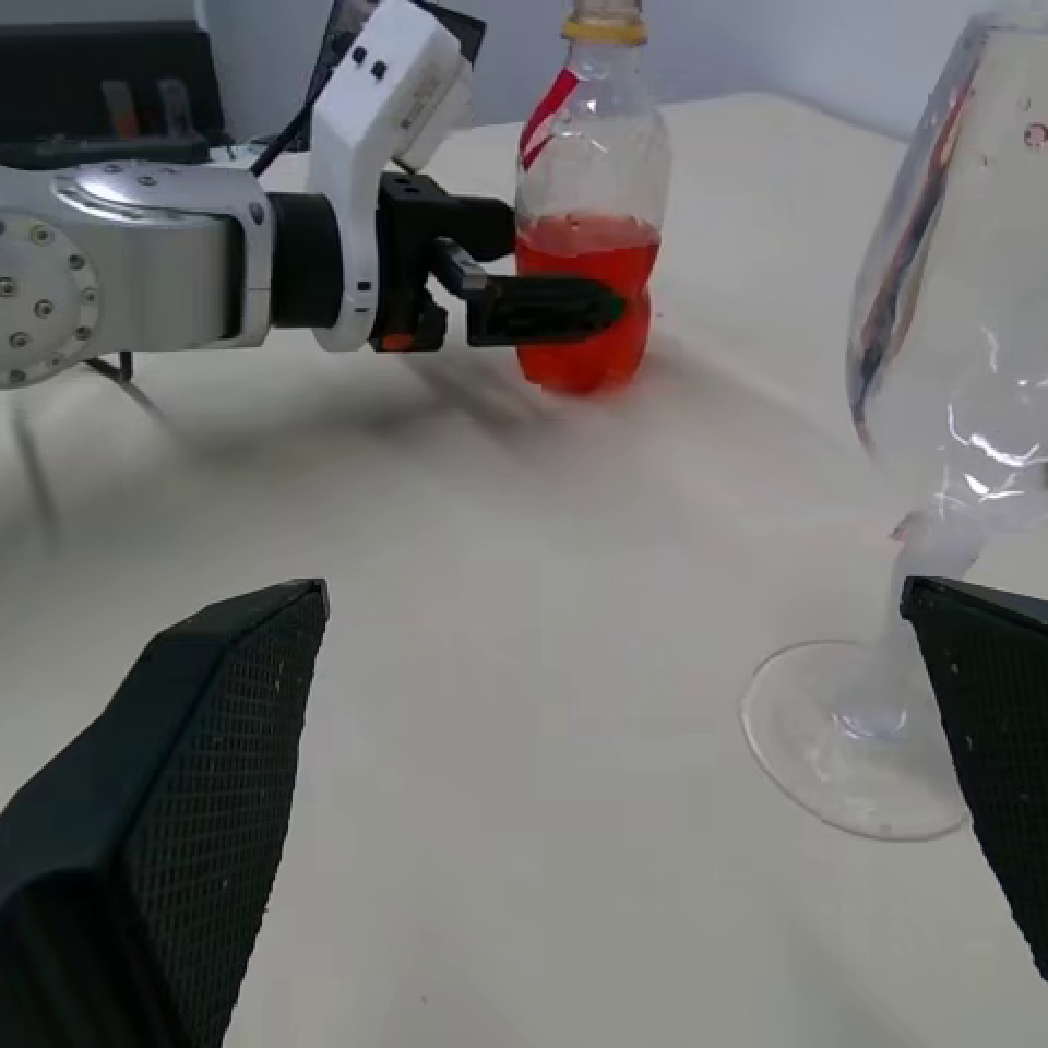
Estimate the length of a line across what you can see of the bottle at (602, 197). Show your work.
Actual size ≈ 5.8 cm
Edges: (519, 192), (665, 201)
Size in pixels = √((665 - 519)² + (201 - 192)²) = 146 px
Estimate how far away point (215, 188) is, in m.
0.29
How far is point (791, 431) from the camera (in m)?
0.36
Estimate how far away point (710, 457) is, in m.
0.35
